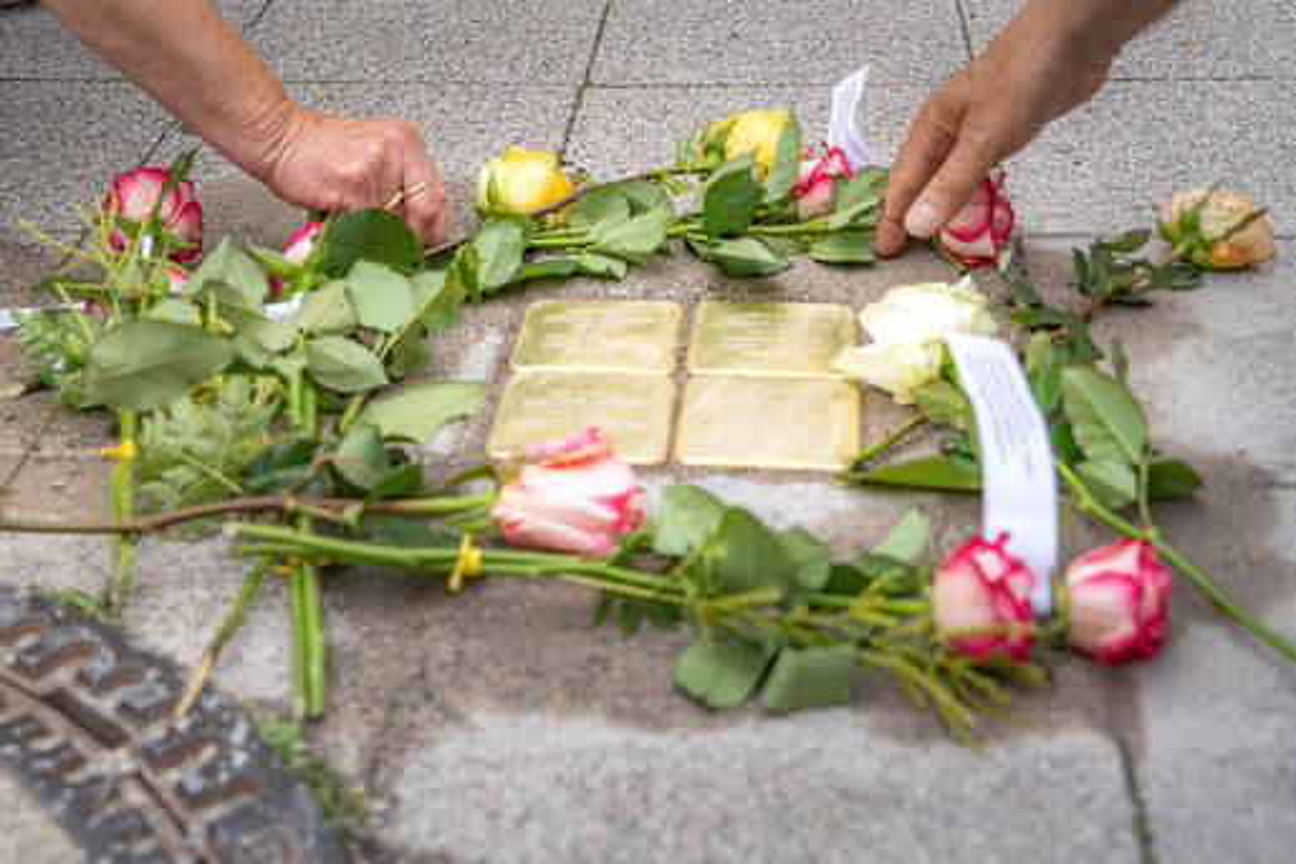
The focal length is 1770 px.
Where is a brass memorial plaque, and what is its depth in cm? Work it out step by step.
Position in the image: (584, 408)
Opposite edges: (496, 410), (673, 413)
Size in pixels = √((673 − 496)² + (413 − 410)²) = 177 px
Physical size ≈ 9.8 cm
Depth = focal length × physical size ÷ size in pixels = 1770 × 9.8 ÷ 177 = 98.0 cm
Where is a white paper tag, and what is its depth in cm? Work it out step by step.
Position in the image: (1011, 458)
Opposite edges: (981, 337), (1047, 612)
Size in pixels = √((1047 − 981)² + (612 − 337)²) = 283 px
Physical size ≈ 13.9 cm
Depth = focal length × physical size ÷ size in pixels = 1770 × 13.9 ÷ 283 = 86.9 cm
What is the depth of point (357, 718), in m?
0.834
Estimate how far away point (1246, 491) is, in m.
0.916
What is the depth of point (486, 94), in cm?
133.7
